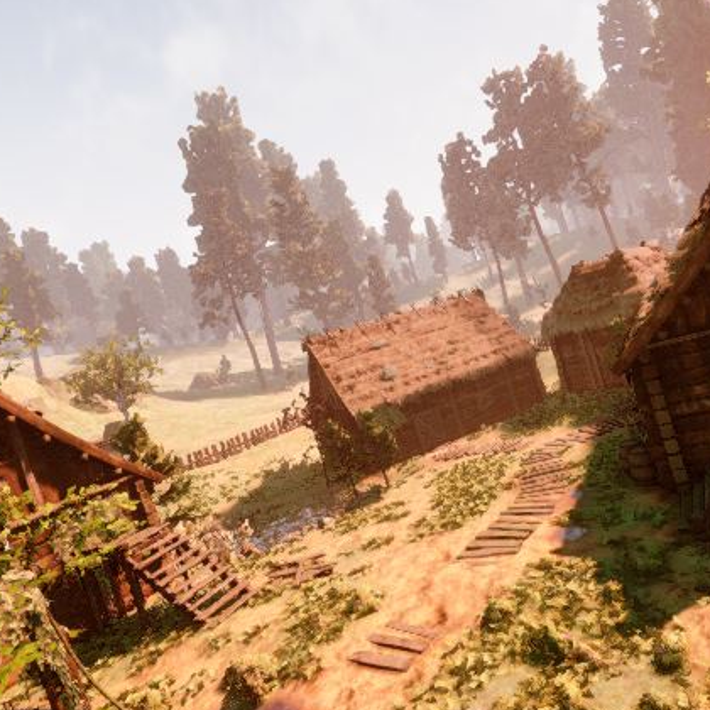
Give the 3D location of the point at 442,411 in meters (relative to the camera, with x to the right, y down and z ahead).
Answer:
(5.03, 3.20, 30.28)

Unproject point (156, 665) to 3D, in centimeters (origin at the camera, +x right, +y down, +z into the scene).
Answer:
(-436, 692, 1278)

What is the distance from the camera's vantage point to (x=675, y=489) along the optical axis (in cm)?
1261

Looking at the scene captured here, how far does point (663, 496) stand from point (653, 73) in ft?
265

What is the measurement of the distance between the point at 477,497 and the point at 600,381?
1337 centimetres

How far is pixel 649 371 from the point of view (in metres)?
12.3

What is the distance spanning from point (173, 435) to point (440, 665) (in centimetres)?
5127

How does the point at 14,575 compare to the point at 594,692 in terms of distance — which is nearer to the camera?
the point at 594,692

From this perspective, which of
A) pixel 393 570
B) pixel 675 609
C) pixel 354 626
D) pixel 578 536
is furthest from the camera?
pixel 393 570

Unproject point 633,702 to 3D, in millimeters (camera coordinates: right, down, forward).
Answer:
(3664, 4555, 6872)

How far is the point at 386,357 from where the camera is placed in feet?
102

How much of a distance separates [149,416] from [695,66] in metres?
84.7

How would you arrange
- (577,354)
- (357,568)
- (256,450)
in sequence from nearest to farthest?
(357,568) < (577,354) < (256,450)

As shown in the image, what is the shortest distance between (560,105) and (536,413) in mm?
64114

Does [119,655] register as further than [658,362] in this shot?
Yes

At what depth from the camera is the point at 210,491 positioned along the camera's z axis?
113ft

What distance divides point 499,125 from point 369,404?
63.0 m

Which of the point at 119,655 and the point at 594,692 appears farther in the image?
the point at 119,655

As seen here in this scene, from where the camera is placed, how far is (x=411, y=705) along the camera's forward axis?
8.47 m

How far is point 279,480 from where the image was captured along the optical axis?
32955 millimetres

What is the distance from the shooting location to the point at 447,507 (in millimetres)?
16944

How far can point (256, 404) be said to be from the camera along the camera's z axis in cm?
6917

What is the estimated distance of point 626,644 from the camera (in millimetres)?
7924
